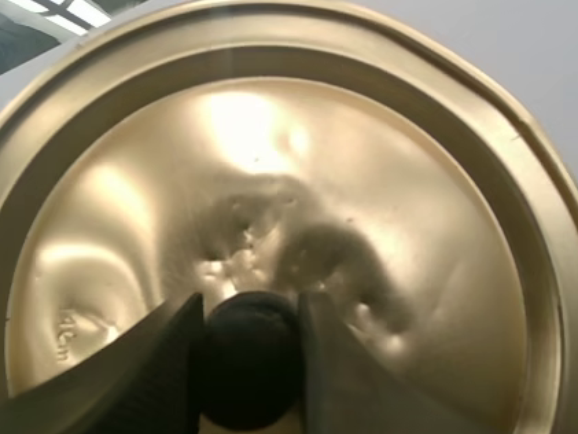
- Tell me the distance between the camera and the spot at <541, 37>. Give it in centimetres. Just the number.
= 37.6
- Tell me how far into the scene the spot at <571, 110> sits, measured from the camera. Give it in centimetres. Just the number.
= 36.5
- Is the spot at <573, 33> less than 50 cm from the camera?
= Yes
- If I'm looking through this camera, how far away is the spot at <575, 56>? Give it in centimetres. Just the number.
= 37.0
